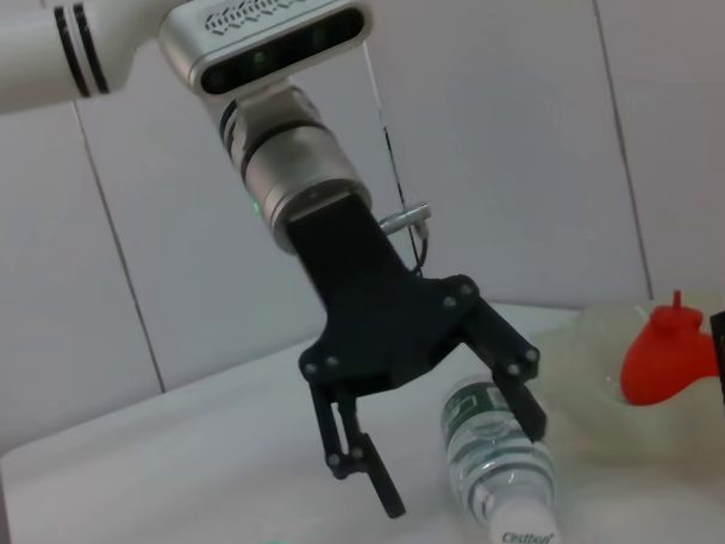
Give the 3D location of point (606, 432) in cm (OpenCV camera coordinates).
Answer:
(15.8, 10.4, 46.8)

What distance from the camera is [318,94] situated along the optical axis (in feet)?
3.232

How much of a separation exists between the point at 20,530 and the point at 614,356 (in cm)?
48.7

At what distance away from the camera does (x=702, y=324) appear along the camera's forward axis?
54.2 cm

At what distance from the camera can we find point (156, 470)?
639 millimetres

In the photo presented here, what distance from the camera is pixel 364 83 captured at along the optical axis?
3.335 feet

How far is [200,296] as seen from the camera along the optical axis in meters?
0.929

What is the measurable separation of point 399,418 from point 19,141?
53.7cm

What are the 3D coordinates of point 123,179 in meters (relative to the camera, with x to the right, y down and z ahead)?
(-0.288, -0.112, 0.876)

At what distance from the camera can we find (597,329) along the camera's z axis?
1.894 ft

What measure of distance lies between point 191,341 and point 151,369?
5.8cm

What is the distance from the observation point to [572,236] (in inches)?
31.92

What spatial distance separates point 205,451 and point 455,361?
0.261 meters

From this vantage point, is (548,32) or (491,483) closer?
(491,483)

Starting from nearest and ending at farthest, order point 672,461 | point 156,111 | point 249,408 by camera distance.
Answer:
point 672,461 → point 249,408 → point 156,111

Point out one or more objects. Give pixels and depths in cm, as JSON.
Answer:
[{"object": "orange-red fruit", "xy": [663, 360], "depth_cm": 48.1}, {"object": "bottle", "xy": [505, 482], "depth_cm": 37.6}]

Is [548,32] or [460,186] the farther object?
[460,186]

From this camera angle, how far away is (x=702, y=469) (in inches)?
16.59
